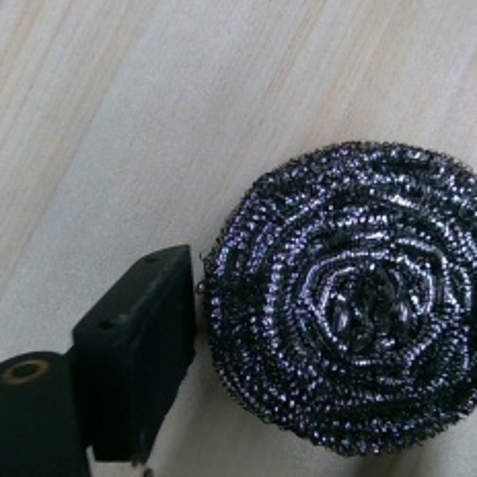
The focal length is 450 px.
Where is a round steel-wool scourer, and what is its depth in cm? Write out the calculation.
Position in the image: (356, 264)
Endpoints: (355, 142), (355, 453)
Span in the image = 453 - 142 = 311 px
Physical span ≈ 5.6 cm
Depth = focal length × physical span / span in the image = 450 × 5.6 / 311 = 8.1 cm
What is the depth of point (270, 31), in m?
0.12
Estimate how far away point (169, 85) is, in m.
0.12
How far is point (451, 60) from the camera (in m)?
0.12
